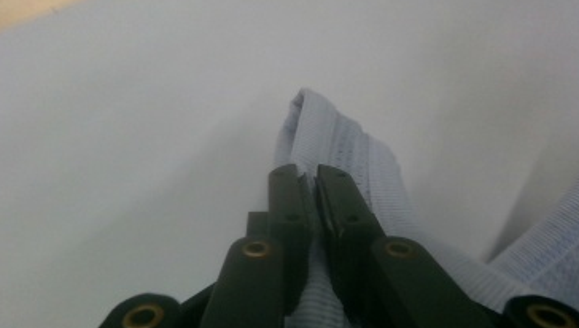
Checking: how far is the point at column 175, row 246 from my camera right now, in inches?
5.3 inches
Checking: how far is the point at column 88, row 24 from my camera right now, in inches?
7.2 inches
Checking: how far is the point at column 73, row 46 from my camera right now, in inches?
6.8 inches
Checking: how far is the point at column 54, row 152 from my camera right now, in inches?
5.6 inches
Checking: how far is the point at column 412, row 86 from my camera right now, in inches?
8.4 inches
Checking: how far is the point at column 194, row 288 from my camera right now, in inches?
5.1 inches
